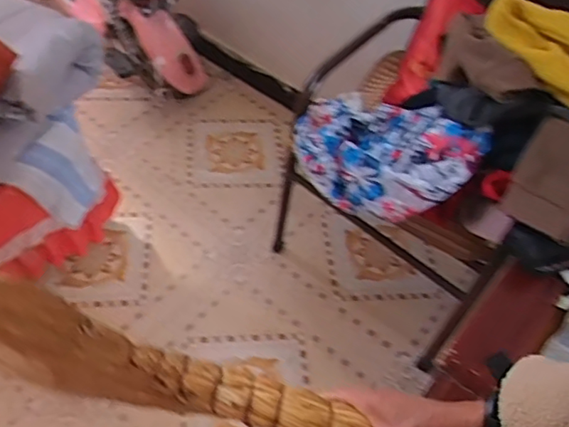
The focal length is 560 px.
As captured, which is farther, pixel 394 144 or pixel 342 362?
pixel 342 362

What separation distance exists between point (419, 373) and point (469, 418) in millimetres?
970

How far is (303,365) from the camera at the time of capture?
1.418 meters

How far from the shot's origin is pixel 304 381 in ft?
4.551

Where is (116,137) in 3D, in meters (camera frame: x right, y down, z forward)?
(-0.559, -0.251, 1.845)

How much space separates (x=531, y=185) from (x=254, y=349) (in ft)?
2.585

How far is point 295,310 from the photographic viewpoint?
1521 mm

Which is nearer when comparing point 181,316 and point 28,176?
point 28,176

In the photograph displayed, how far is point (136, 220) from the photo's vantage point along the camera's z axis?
1.642 metres

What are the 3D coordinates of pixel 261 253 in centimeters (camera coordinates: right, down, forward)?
(-6.8, 11.7, 162.7)

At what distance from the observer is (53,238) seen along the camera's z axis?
1.330 metres

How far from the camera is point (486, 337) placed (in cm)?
99.9

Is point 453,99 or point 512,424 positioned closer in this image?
point 512,424

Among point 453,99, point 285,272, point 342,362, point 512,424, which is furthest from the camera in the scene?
point 285,272

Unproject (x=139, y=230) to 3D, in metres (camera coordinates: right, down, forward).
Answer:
(-0.425, 0.049, 1.624)

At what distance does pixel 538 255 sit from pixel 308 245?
818 millimetres

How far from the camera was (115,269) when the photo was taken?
1533 mm

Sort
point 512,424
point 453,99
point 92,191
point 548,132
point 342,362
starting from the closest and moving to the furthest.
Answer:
1. point 512,424
2. point 548,132
3. point 453,99
4. point 92,191
5. point 342,362

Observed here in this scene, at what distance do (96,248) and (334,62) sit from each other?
84.3 centimetres

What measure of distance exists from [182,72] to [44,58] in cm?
65.2

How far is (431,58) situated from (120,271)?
3.186 ft

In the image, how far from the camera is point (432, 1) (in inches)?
53.25

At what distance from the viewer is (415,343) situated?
1504 mm
